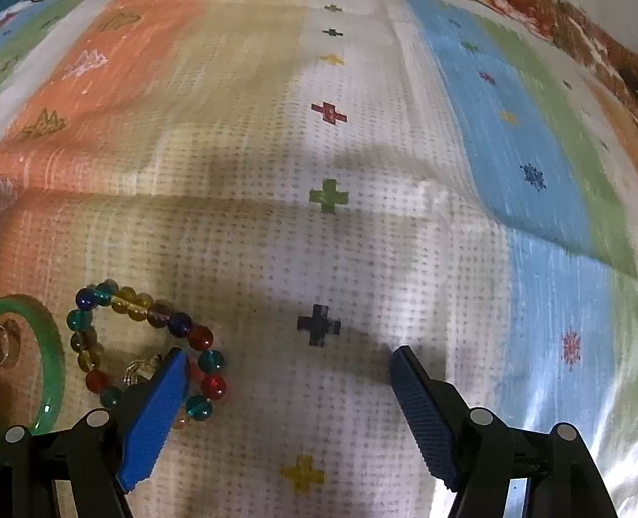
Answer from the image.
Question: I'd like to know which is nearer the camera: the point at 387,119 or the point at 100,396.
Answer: Pretty sure it's the point at 100,396.

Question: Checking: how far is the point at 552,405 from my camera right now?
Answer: I'd say 118 mm.

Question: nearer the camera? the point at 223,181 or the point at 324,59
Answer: I'd say the point at 223,181.

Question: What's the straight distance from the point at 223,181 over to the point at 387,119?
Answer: Roughly 98 mm in a straight line.

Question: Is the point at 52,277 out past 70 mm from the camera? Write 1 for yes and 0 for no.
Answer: 1

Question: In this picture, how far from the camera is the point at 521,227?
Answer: I'd say 154 mm.

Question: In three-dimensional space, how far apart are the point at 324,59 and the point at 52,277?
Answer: ~203 mm

